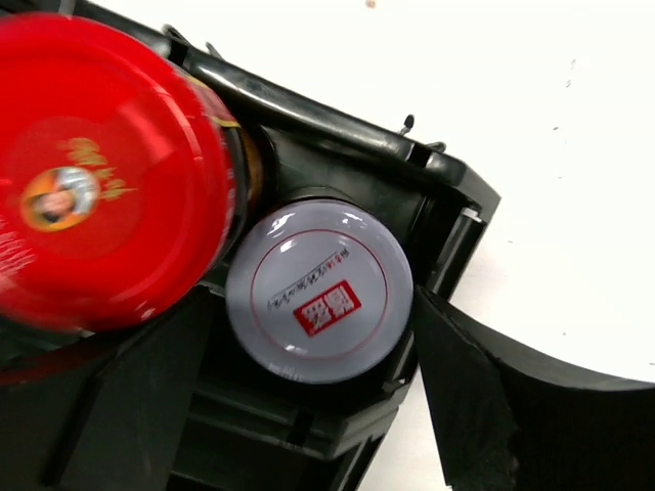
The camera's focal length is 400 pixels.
1. Looking at this frame, how far are the fingertips from the silver-lidded jar? Reply in plain English.
It measures 2.0 centimeters.
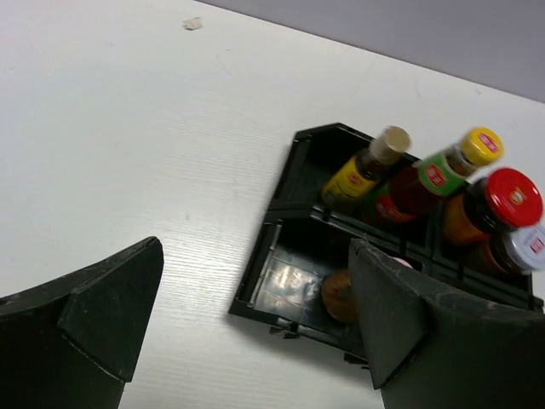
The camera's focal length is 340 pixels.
2. Looking at this frame, how far are the fingertips from the tray located at <281, 184>? Reply in plain English.
It measures 25.4 centimeters.
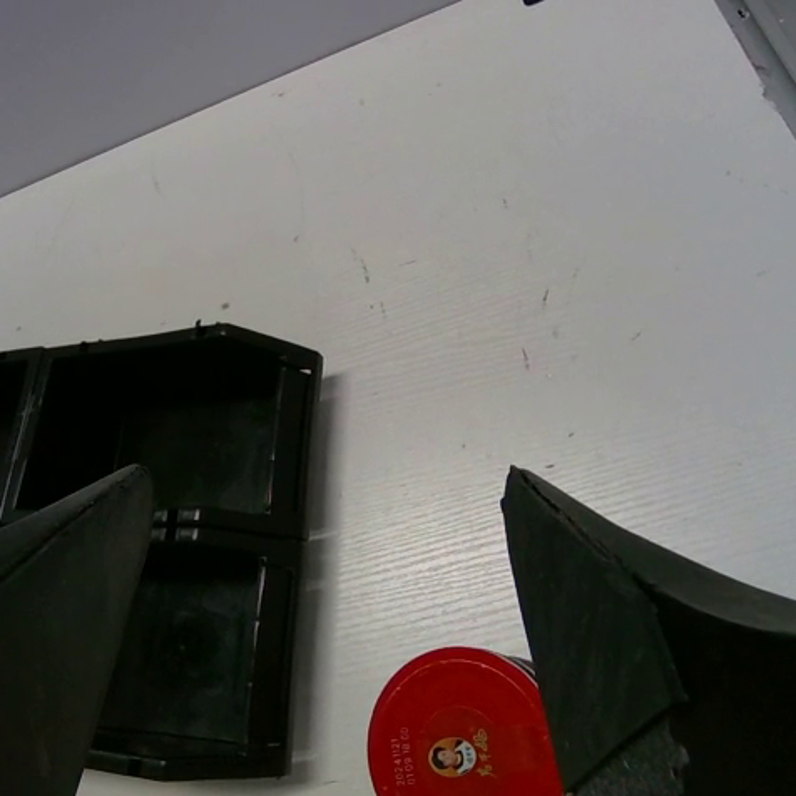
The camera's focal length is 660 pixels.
3. Looking at this frame, how far are the fingertips from the red-lidded jar located at <464, 746>? Reply in plain English.
It measures 12.0 centimeters.
